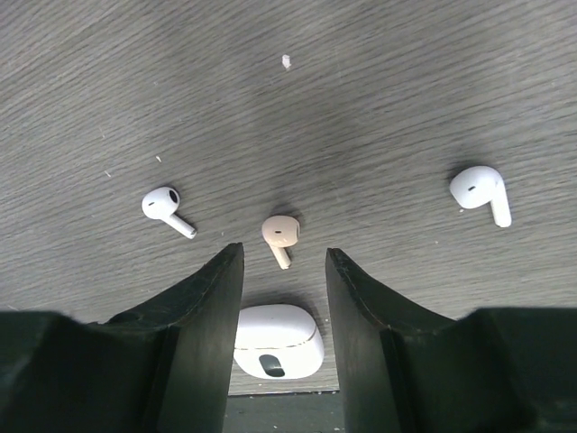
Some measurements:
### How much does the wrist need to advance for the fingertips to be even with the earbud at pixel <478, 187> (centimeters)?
1.1 cm

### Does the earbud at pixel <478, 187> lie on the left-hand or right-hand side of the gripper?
right

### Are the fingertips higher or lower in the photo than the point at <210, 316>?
higher

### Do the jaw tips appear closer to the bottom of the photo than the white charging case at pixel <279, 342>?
no

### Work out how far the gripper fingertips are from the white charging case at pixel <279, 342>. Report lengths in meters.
0.057 m

